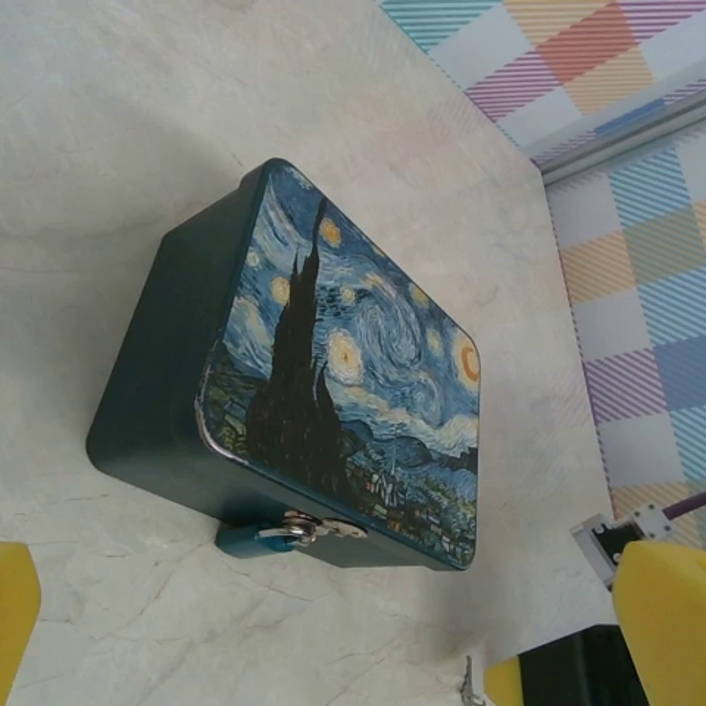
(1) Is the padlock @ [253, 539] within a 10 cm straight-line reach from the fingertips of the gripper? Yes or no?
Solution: no
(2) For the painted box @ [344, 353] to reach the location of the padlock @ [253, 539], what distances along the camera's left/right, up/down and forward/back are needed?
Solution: 3.8 cm to the left / 7.8 cm down / 0.8 cm forward
